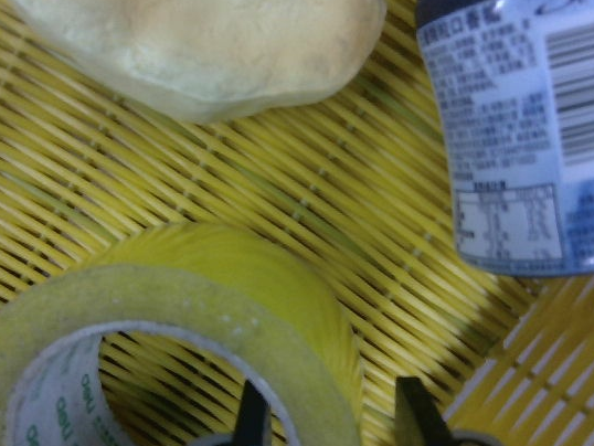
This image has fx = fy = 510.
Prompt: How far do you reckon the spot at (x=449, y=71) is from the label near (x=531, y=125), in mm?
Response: 22 millimeters.

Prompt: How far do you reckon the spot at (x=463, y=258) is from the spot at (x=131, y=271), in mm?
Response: 83 millimeters.

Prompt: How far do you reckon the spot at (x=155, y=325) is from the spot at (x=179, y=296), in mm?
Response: 10 millimeters.

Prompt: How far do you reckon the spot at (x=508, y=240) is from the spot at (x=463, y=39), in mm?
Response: 46 millimeters.

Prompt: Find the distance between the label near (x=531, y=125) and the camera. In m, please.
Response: 0.109 meters.

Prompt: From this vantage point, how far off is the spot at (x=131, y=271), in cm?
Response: 12.2 centimeters.

